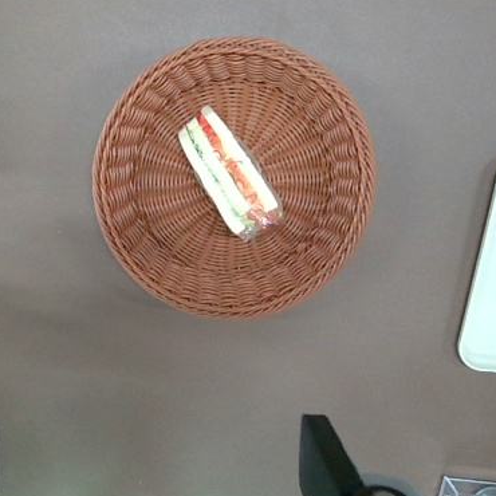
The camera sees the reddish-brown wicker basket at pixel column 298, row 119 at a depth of 0.56 m.
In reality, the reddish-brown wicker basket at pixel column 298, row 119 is 0.29 m wide.
